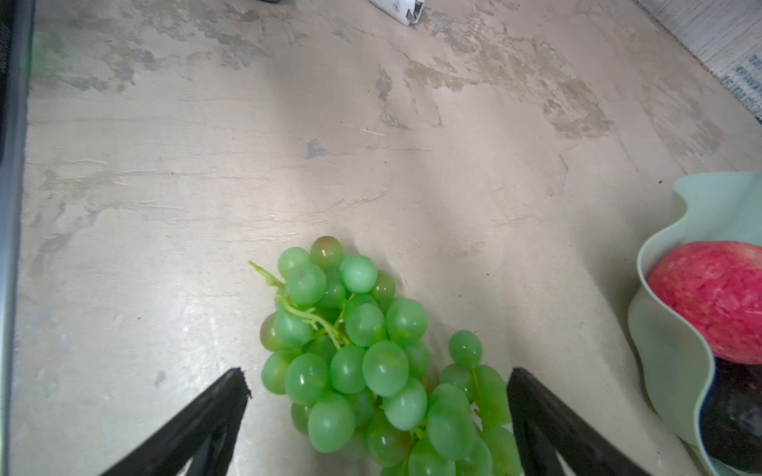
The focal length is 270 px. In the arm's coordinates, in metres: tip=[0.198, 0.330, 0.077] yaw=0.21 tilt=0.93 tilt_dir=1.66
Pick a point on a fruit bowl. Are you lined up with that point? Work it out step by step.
Fruit bowl: pixel (673, 374)
Where the gripper would land if it went straight down: (371, 387)
Offset right in the picture ≈ 0.159 m
Offset up in the picture ≈ 0.004 m
Picture right, in the arm's axes = (cos(yaw), sin(yaw)) = (cos(0.21), sin(0.21)) = (0.978, 0.208)
Picture up, in the arm's axes = (-sin(yaw), cos(yaw)) = (-0.208, 0.978)
Move = offset right · picture right + offset up · picture up = 0.159 · (0.978, 0.208) + 0.004 · (-0.208, 0.978) = (0.155, 0.037) m
New position = tip + move = (0.198, 0.330) + (0.155, 0.037) = (0.353, 0.367) m
Distance to move = √(0.155² + 0.037²) = 0.159 m
Lined up (within 0.02 m)? 0.159 ≥ 0.02, so no
